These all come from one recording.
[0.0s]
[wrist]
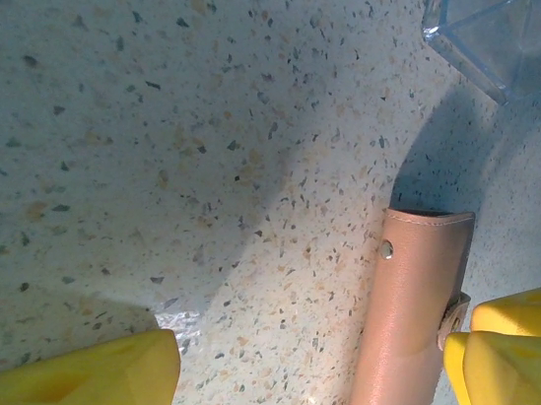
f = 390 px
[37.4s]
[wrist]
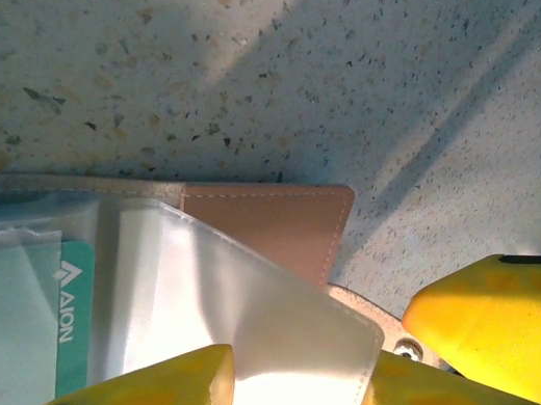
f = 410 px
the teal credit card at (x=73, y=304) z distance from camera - 8 cm
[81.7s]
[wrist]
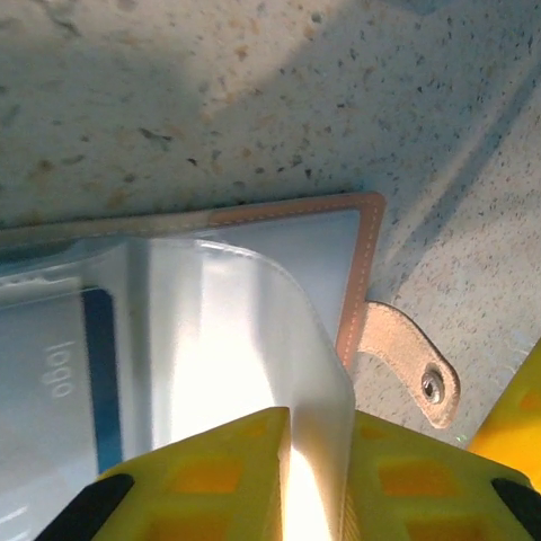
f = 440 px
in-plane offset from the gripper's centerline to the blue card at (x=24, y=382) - 5 cm left, 2 cm up
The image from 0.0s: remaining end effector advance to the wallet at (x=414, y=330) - 5 cm
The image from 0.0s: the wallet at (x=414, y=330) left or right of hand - right
